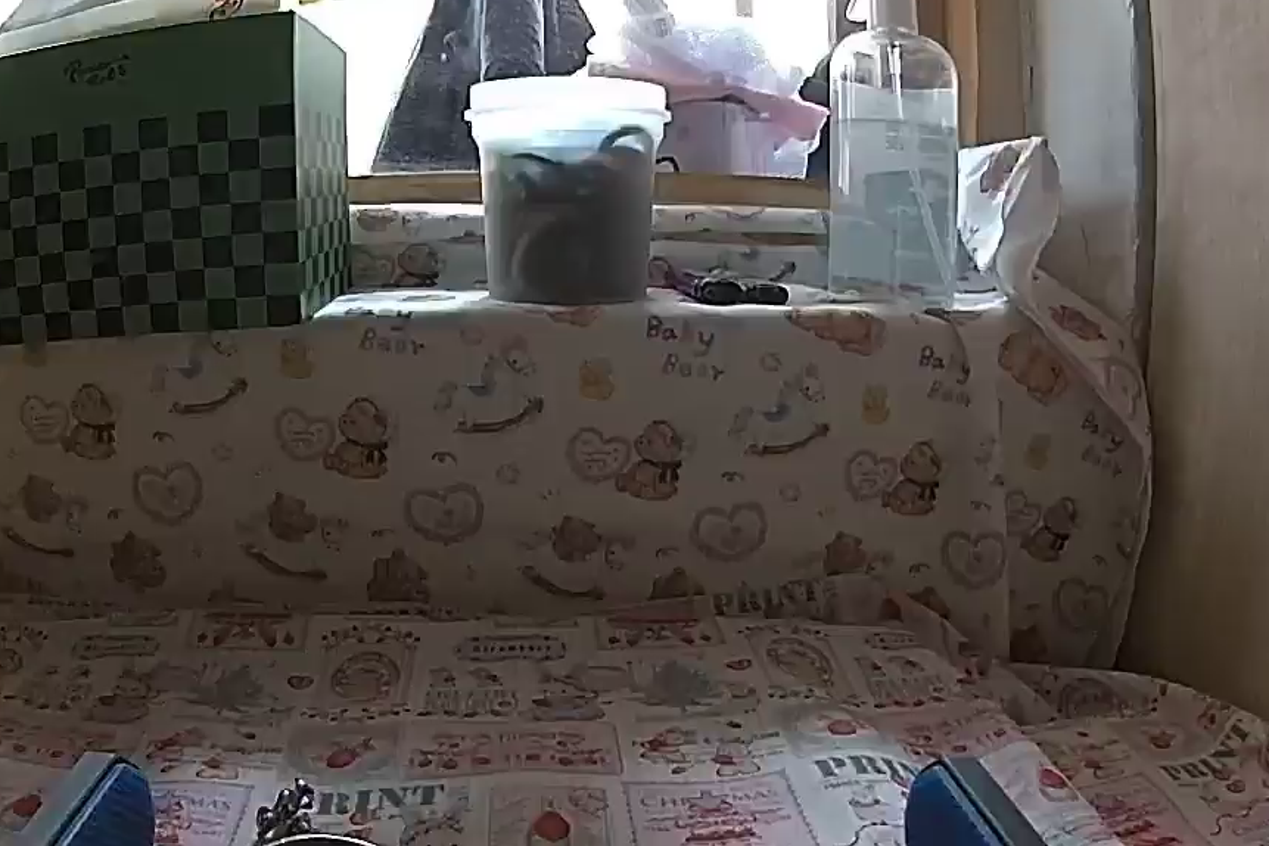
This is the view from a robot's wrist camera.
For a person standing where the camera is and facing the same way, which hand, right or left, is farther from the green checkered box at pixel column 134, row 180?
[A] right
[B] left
A
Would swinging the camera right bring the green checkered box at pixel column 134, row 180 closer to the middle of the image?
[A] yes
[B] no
B
